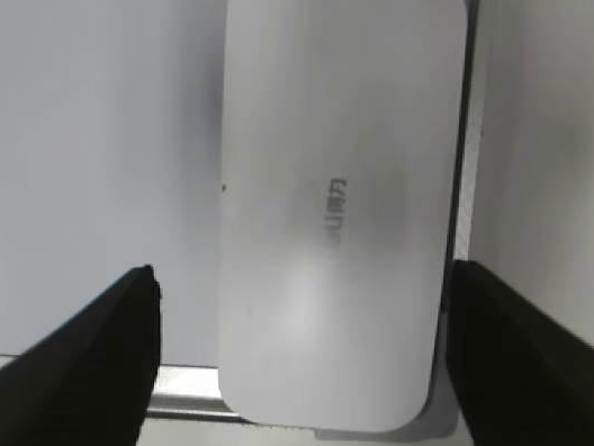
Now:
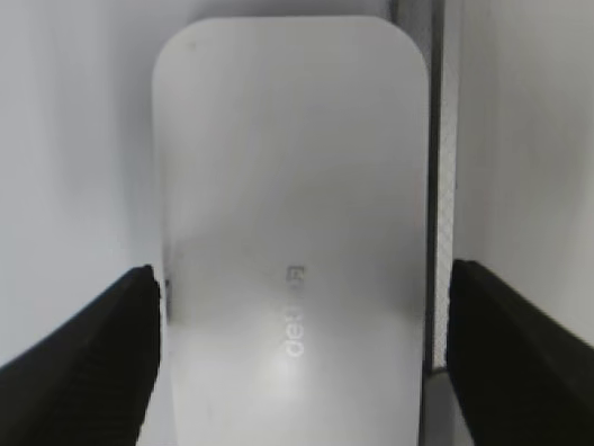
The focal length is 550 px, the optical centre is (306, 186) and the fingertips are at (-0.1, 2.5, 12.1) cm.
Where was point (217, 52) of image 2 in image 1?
out of view
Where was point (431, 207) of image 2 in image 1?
[457, 171]
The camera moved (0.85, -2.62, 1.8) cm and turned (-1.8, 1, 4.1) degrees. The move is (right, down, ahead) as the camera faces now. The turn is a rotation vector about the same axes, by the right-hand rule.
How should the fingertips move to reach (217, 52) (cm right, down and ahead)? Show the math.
Match in image 1: out of view, so can't triangulate
Estimated depth ≈ 12.8 cm
Right of the camera = (x - centre x) × depth / focal length = (217 - 306) × 12.8 / 550 = -2.1 cm
Down from the camera = (y - centre y) × depth / focal length = (52 - 186) × 12.8 / 550 = -3.1 cm
From the fingertips = (right, down, depth) - fingertips = (-2.1, -3.1, 12.8) - (-0.1, 2.5, 12.1) = (-2.0, -5.6, 0.7) cm
Between the fingers? no
